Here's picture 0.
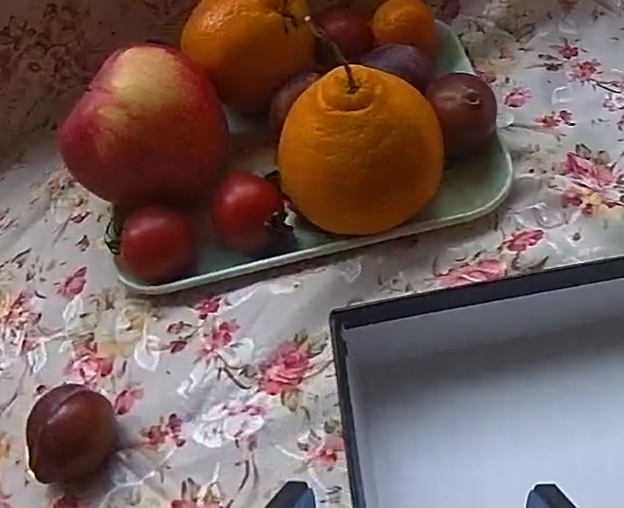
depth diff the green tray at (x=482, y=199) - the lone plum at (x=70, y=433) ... 5.0 centimeters
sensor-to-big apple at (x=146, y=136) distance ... 29.6 centimeters
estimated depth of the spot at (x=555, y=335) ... 26.5 centimeters
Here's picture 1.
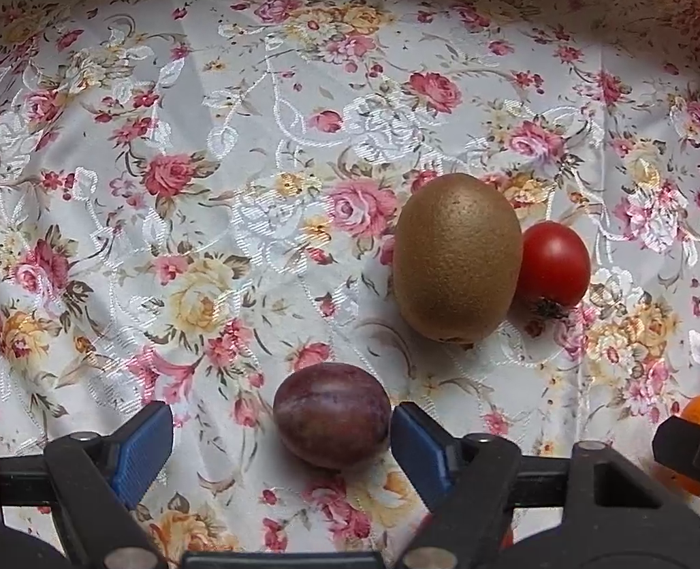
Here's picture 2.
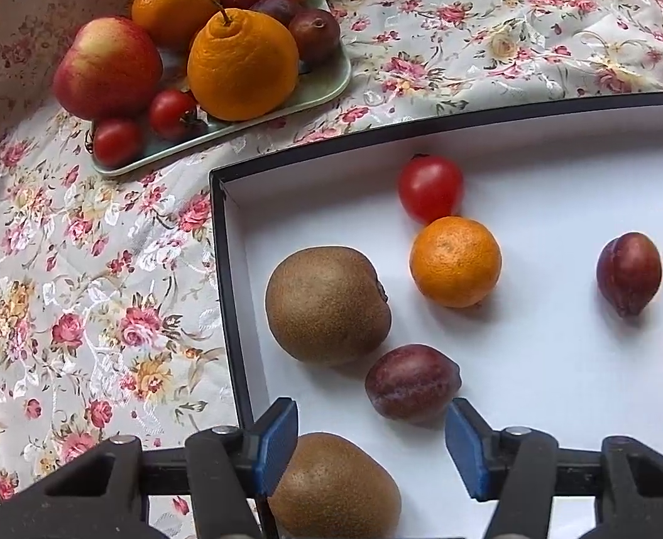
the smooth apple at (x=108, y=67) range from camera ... 24.9 centimeters
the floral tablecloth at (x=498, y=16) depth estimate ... 29.7 centimeters
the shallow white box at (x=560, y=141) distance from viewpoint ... 24.5 centimeters
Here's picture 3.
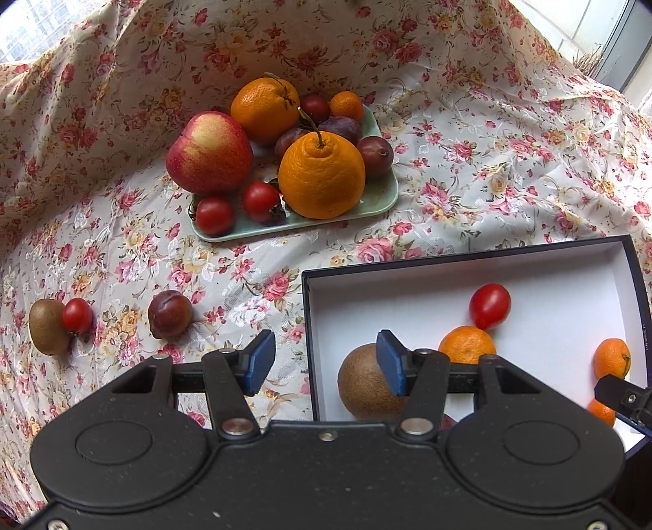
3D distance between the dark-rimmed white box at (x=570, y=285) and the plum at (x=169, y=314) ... 34.6 centimeters
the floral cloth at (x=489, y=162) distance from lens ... 26.9 centimeters
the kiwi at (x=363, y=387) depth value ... 16.9 centimeters
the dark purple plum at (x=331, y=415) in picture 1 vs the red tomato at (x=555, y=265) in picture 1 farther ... the red tomato
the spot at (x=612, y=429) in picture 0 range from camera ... 24.1 centimeters
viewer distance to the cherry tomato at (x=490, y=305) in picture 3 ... 19.5 centimeters
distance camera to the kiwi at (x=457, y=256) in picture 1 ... 15.7 centimeters
